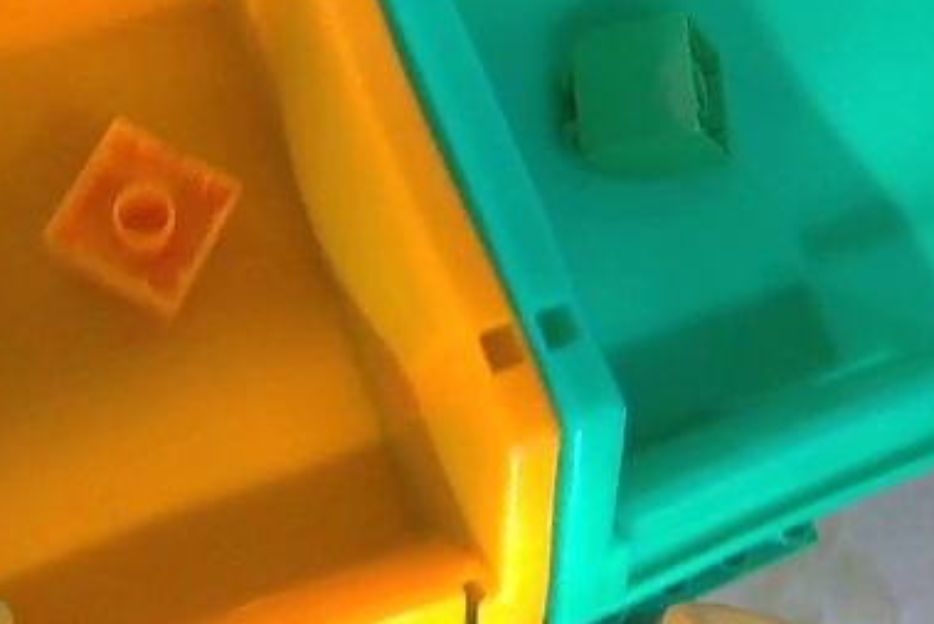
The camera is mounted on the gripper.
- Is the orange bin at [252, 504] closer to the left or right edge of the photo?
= left
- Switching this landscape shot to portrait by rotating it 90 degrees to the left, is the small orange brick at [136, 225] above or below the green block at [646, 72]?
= below
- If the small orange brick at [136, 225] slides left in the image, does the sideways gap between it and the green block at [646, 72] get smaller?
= no
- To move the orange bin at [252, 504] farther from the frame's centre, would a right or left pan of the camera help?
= right
